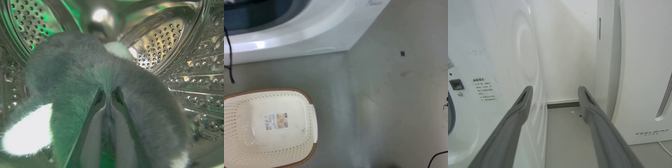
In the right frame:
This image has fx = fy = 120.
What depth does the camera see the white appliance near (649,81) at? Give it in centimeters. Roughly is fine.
39

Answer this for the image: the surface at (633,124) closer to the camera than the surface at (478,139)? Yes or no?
no

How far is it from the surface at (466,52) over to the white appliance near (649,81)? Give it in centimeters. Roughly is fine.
49

